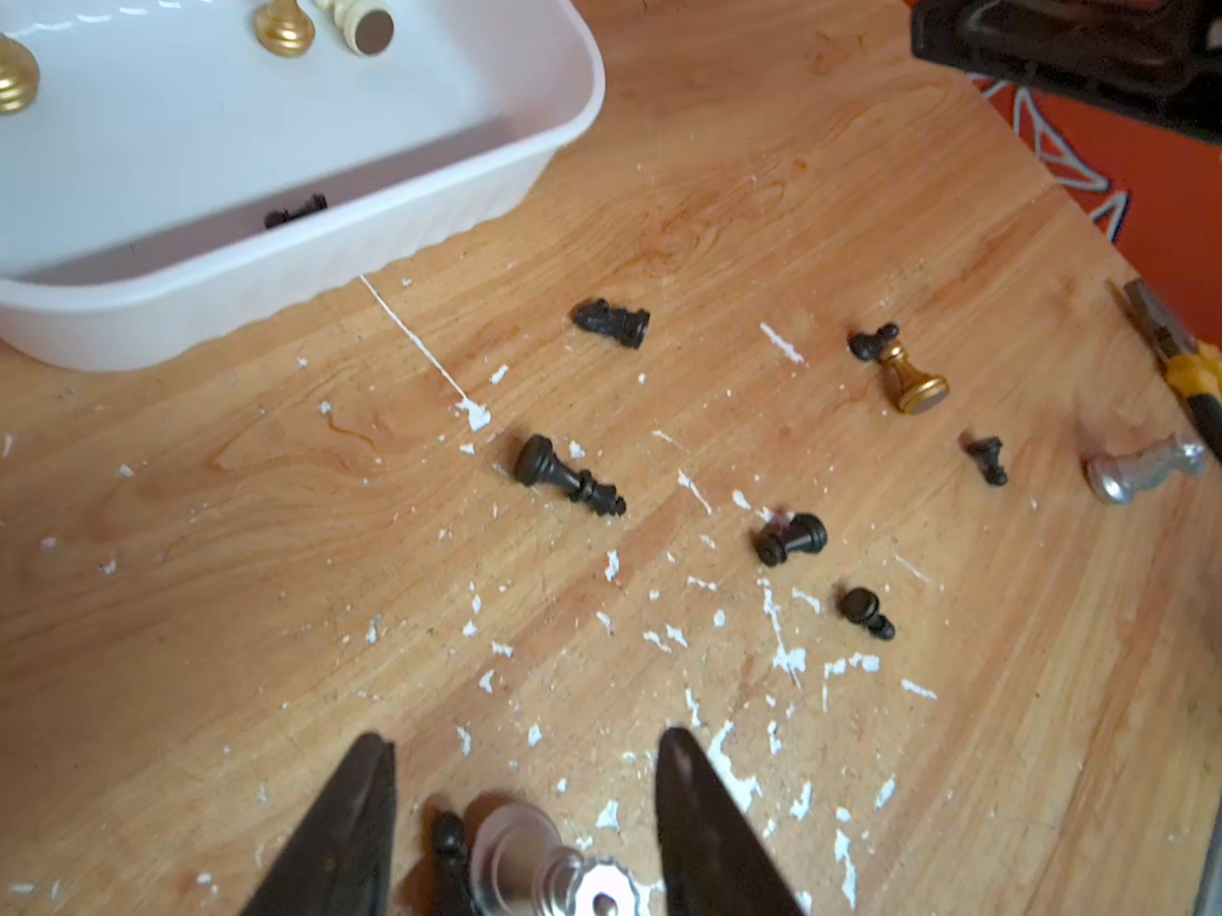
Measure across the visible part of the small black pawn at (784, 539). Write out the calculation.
Actual size ≈ 3.1 cm
Edges: (756, 548), (825, 528)
Size in the image = √((825 − 756)² + (548 − 528)²) = 72 px
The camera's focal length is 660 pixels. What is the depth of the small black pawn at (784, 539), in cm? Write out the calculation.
Distance = focal length × actual size / size in the image = 660 × 3.1 / 72 = 28.4 cm
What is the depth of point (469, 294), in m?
0.282
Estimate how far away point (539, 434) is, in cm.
26.7
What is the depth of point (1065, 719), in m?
0.309
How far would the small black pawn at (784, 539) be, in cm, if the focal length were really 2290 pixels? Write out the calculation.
Distance = focal length × actual size / size in the image = 2290 × 3.1 / 72 = 98.6 cm
